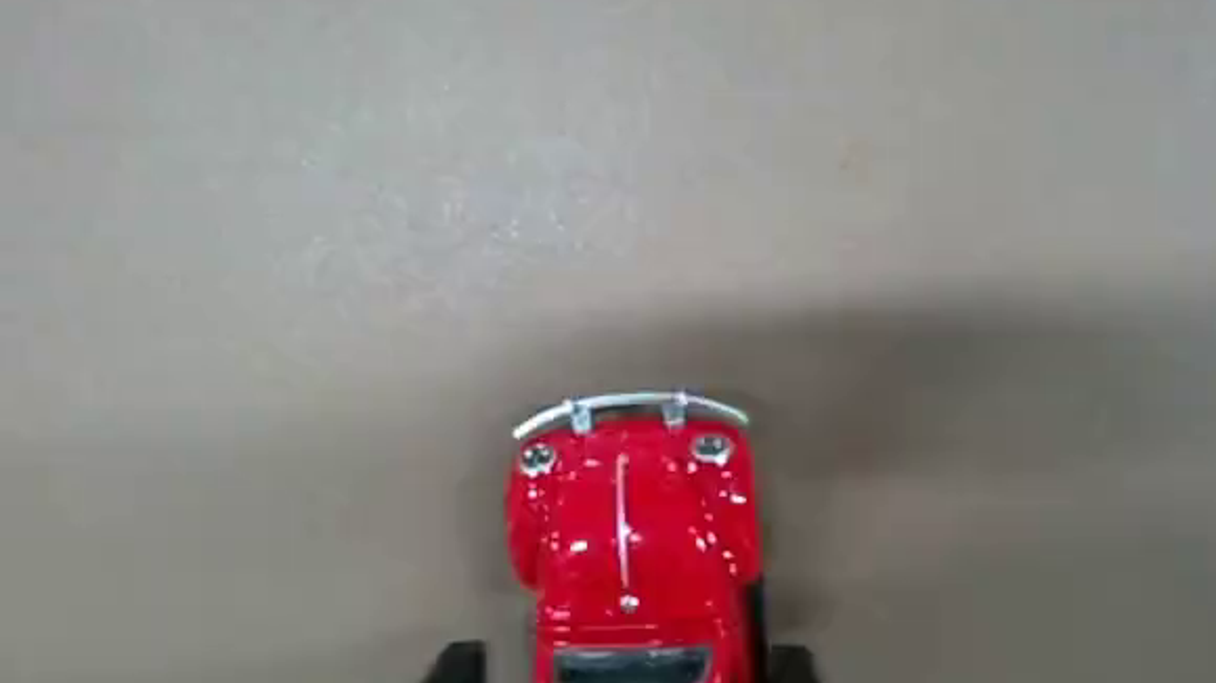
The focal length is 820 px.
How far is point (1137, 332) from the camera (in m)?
0.143
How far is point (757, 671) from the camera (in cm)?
14.1
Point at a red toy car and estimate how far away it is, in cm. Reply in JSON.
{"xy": [632, 489], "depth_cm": 13.5}
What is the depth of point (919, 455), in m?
0.150
